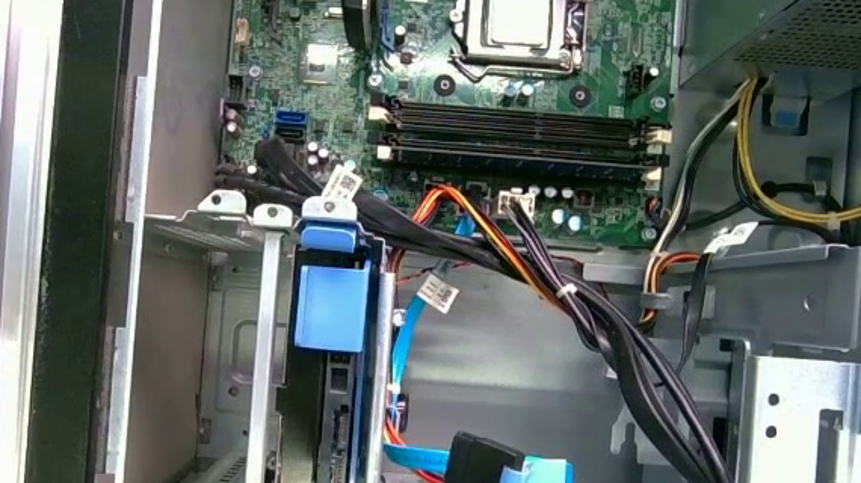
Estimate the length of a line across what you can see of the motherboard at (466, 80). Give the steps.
Physical size ~ 24.6 cm
Endpoints: (229, 70), (670, 90)
Apparent size = sqrt((670 - 229)**2 + (90 - 70)**2) = 441 px
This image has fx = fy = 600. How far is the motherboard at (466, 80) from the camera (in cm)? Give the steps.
Depth = focal length * physical size / apparent size = 600 * 24.6 / 441 = 33.5 cm
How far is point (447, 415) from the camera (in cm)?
34.8
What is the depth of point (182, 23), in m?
0.255
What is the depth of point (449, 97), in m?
0.331
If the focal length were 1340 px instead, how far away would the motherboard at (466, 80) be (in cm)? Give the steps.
Depth = focal length * physical size / apparent size = 1340 * 24.6 / 441 = 74.7 cm
